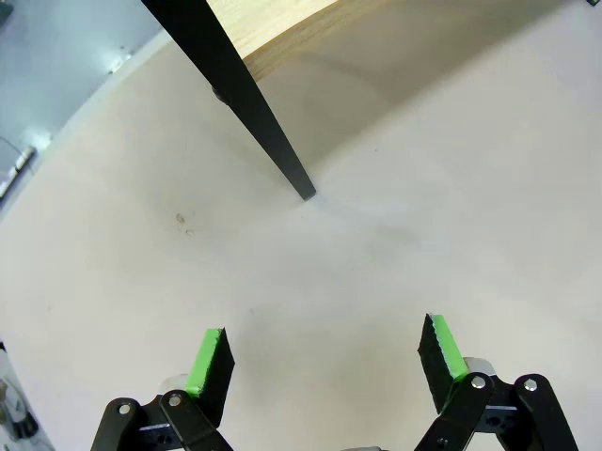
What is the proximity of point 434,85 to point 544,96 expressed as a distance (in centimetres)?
10.9

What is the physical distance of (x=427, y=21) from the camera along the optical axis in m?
0.252

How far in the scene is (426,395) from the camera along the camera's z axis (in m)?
0.226

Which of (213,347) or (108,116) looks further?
(108,116)

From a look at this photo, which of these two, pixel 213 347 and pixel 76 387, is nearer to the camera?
pixel 213 347

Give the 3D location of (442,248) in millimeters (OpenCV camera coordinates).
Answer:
(98, 4, 235)

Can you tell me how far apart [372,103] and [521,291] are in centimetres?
18.8

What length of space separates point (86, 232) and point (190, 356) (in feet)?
0.512

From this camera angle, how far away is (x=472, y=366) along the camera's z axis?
9.2cm

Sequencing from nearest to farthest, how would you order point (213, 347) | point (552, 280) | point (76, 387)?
1. point (213, 347)
2. point (552, 280)
3. point (76, 387)

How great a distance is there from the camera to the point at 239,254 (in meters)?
0.253

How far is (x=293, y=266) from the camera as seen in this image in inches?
9.74

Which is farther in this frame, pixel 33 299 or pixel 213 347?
pixel 33 299

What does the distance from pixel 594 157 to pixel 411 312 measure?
226mm

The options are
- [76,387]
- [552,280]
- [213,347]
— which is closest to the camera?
[213,347]

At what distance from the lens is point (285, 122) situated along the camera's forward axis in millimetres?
257

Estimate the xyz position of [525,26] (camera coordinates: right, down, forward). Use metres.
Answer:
(0.218, -0.217, 0.239)

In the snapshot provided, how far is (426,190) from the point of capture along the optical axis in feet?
0.787

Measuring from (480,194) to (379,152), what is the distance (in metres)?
0.084

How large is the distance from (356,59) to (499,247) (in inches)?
7.52

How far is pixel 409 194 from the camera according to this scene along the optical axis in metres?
0.241

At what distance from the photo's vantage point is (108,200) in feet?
0.900

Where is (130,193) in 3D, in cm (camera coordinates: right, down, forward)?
(-15.8, -4.5, 27.2)
